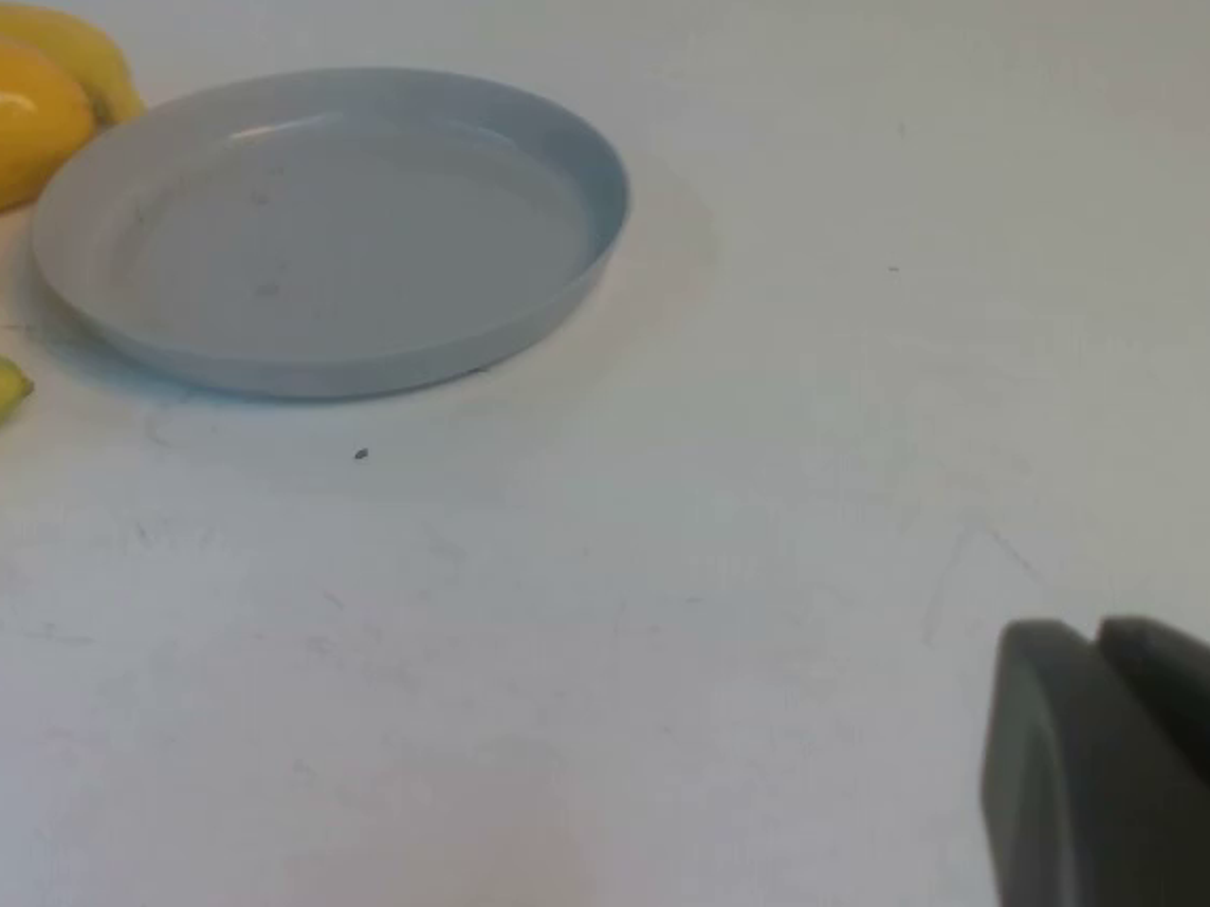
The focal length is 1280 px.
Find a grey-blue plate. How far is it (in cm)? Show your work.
Position in the image: (341, 220)
Edge pixels: (28, 234), (620, 234)
Size in the image = 620 − 28 = 592 px
Physical size ≈ 18.8 cm
Depth = focal length × physical size ÷ size in the image = 1280 × 18.8 ÷ 592 = 40.6 cm
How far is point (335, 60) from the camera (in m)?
0.557
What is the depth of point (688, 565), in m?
0.330
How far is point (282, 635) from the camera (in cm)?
31.0
